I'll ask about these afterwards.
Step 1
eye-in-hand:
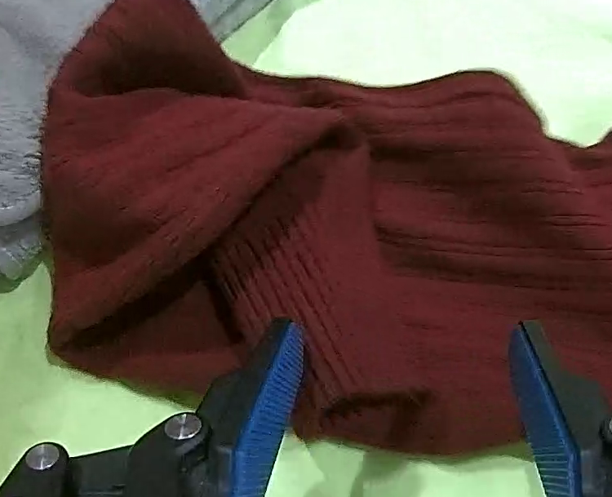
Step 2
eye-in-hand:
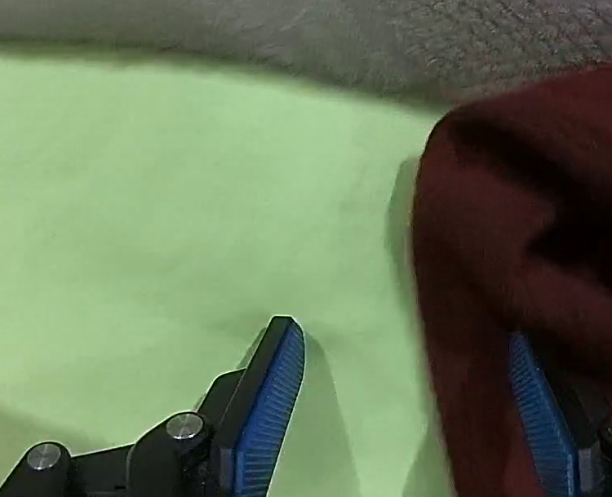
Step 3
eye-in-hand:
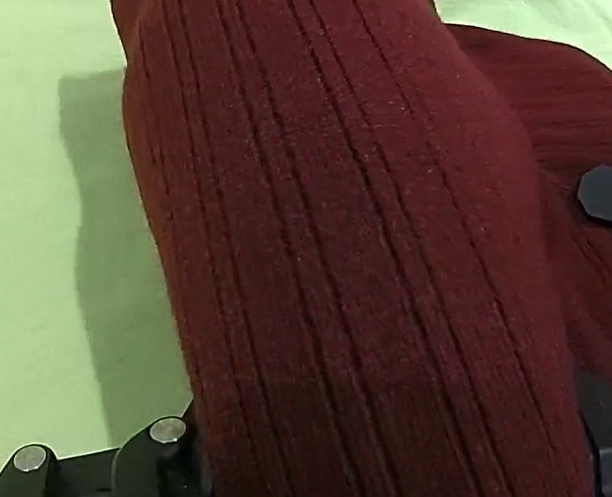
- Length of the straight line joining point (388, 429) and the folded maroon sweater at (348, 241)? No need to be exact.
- 0.03 m
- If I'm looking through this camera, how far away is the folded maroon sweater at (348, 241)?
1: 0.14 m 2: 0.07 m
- 2
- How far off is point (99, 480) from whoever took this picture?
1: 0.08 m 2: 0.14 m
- 1
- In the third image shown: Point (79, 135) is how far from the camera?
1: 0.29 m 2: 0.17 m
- 2
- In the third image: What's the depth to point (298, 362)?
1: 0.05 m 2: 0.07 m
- 2
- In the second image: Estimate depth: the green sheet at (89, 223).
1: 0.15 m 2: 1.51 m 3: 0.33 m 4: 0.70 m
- 1
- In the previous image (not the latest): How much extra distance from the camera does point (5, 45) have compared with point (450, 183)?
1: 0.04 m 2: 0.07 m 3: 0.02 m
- 1
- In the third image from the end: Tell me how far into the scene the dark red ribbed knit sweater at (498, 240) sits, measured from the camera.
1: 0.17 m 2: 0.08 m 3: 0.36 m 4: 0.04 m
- 1
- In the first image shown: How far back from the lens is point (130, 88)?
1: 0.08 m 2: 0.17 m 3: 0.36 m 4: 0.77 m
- 2
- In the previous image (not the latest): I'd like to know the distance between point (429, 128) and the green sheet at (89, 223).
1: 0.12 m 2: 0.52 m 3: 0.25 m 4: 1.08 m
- 1
